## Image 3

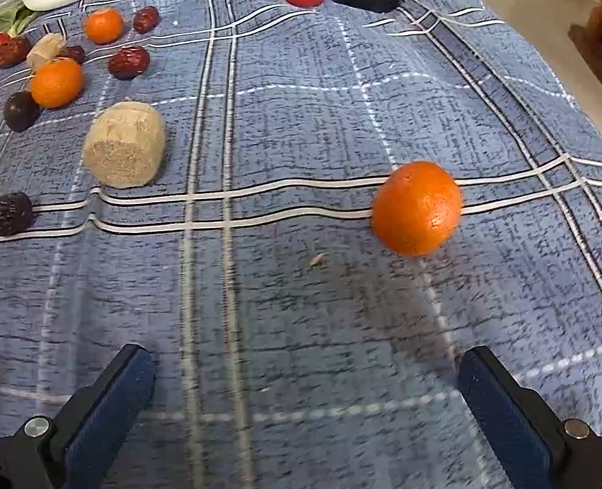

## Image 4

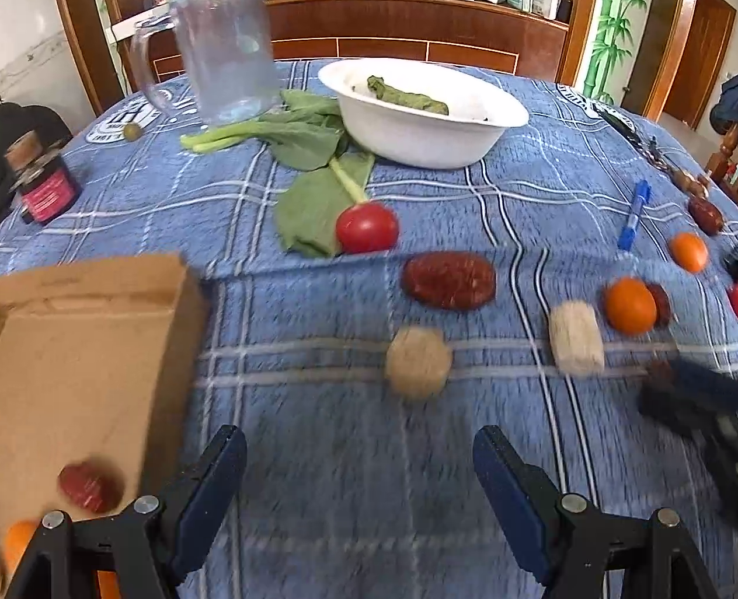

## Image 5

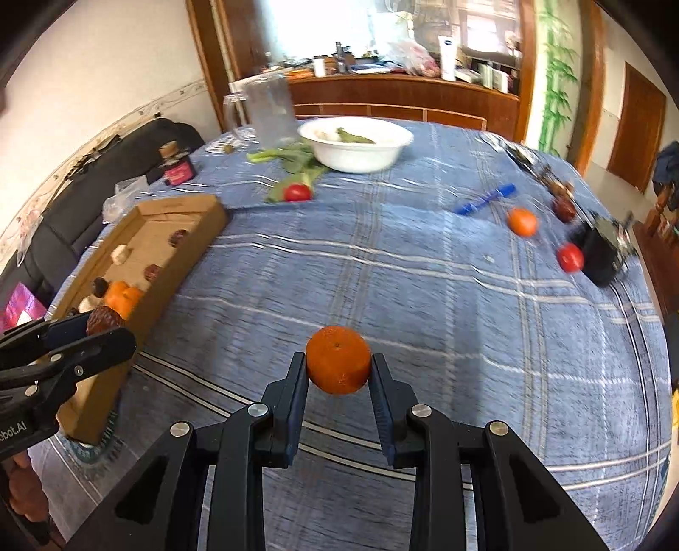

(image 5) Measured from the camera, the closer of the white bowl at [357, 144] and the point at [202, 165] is the white bowl at [357, 144].
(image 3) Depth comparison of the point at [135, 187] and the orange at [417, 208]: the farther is the point at [135, 187].
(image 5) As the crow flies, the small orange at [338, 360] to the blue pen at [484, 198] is 10.8 inches.
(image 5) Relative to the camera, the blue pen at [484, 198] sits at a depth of 10.3 inches.
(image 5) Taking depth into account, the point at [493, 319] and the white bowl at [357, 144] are 9.2 inches apart.
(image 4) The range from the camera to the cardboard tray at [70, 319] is 6.5 inches.
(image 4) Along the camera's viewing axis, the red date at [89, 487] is 3.9 inches out.
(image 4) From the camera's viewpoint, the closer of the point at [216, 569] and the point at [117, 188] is the point at [216, 569].
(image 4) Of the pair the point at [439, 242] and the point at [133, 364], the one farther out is the point at [439, 242].
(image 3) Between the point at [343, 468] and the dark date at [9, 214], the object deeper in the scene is the dark date at [9, 214].
